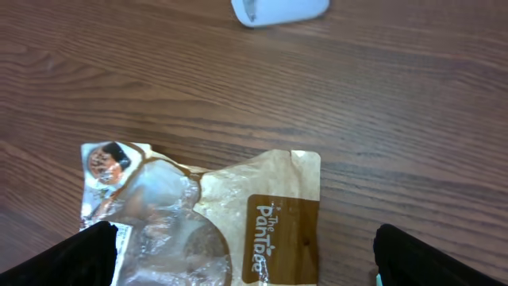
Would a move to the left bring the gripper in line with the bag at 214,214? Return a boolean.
true

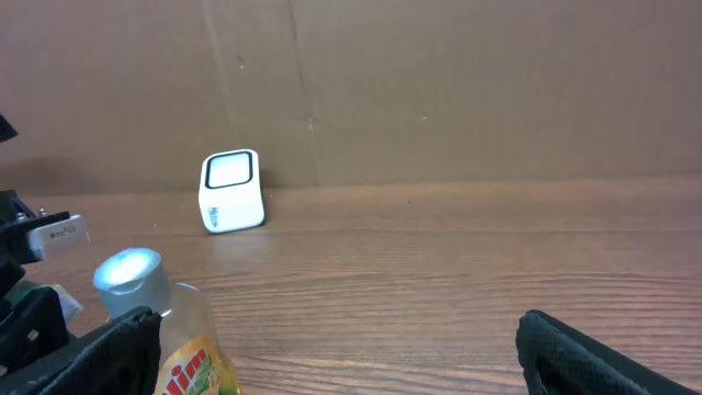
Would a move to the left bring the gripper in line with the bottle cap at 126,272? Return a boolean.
true

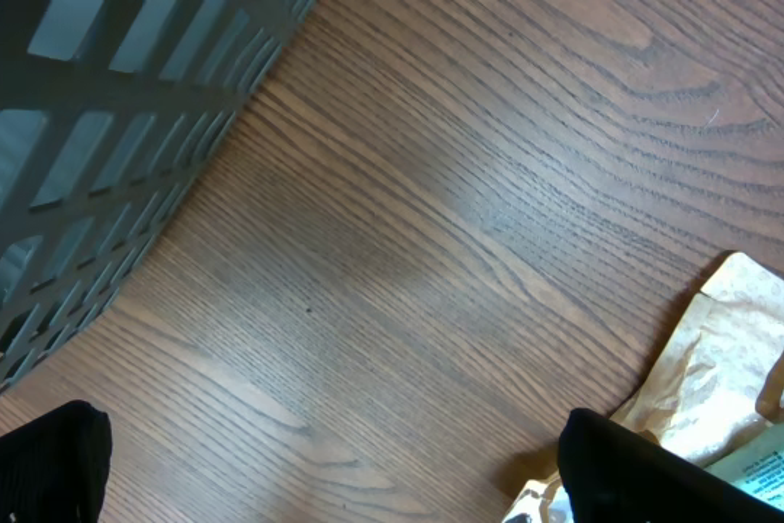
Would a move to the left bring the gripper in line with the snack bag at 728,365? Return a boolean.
false

